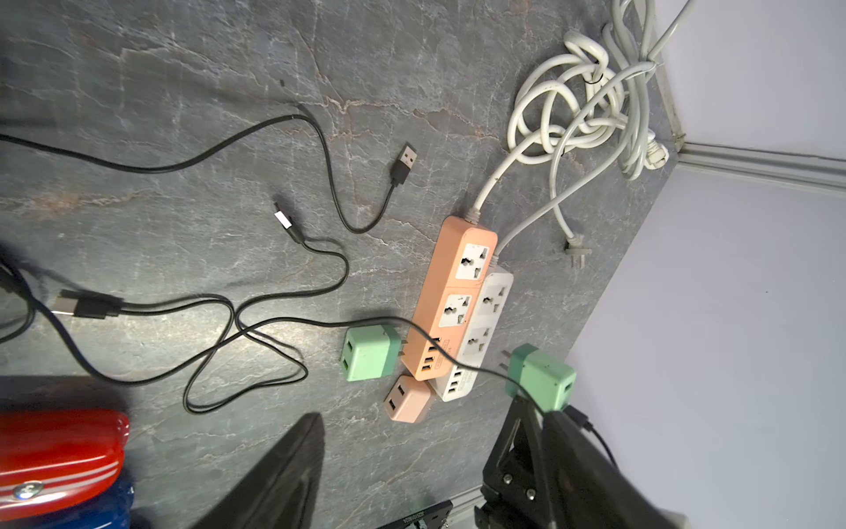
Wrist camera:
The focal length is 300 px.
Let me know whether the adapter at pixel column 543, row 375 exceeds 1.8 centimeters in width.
yes
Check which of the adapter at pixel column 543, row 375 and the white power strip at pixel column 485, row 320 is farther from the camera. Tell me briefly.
the white power strip
